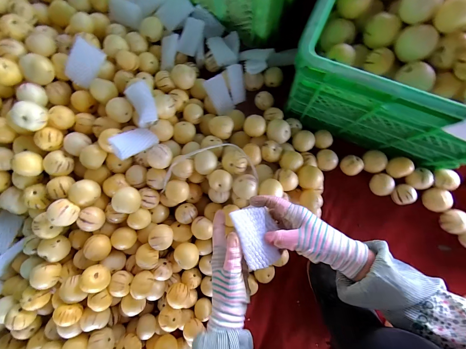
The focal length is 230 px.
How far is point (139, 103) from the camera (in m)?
0.45
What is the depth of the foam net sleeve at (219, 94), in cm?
54.6
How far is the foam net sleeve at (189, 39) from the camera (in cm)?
54.8
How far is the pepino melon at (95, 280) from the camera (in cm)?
45.3
